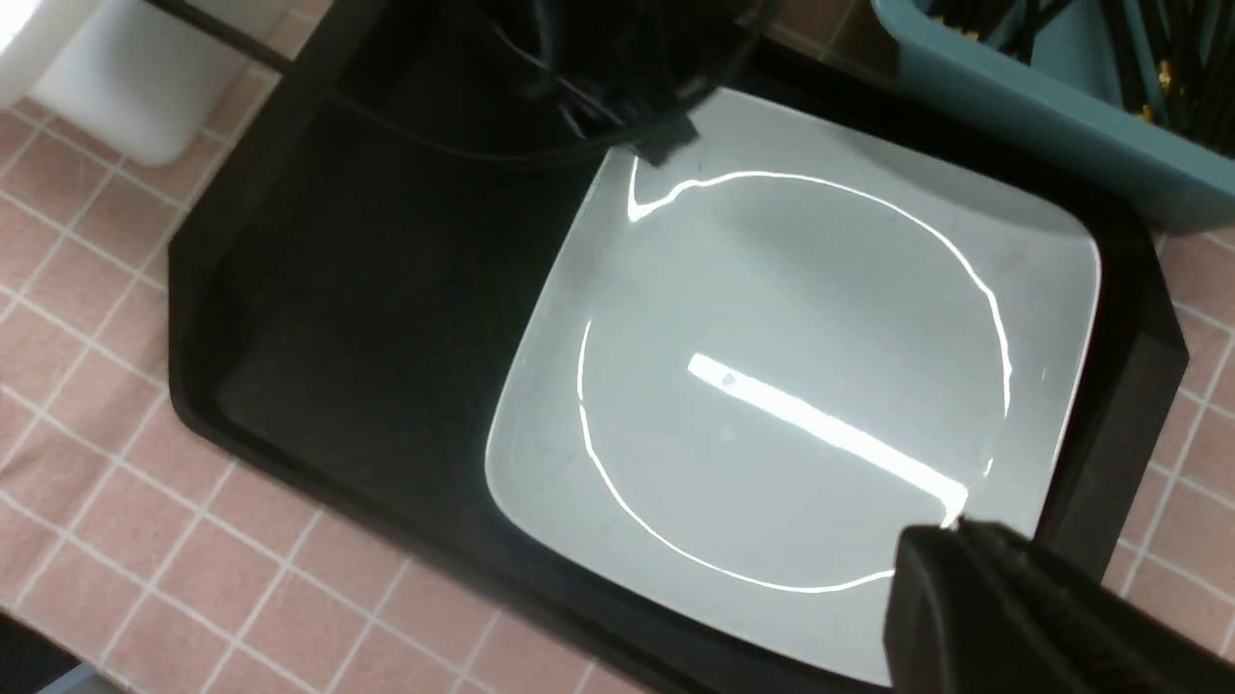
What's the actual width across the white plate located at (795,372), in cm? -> 25.4 centimetres.
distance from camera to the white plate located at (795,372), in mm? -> 423 millimetres.
